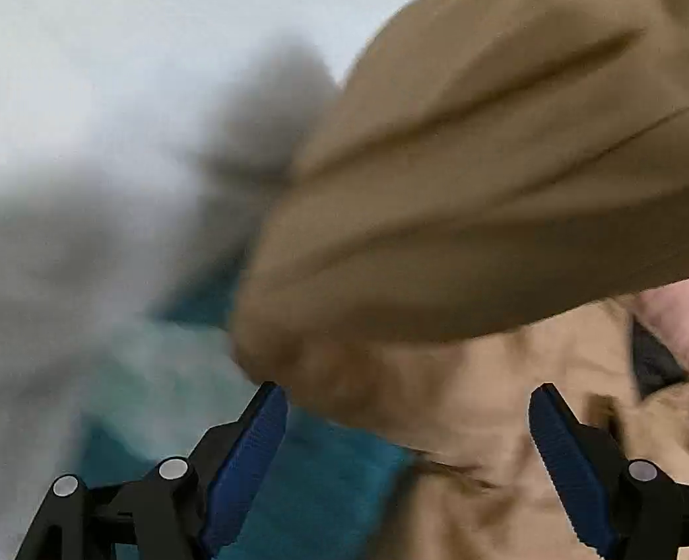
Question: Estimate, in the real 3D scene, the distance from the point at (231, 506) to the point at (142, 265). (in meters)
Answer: 0.117 meters

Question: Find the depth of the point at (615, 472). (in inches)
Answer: 2.6 inches

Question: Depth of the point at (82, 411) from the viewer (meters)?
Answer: 0.138 meters

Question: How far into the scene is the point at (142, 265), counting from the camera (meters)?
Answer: 0.160 meters

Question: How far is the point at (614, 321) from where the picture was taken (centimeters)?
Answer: 37.6 centimeters

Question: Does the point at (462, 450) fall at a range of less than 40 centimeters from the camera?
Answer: Yes

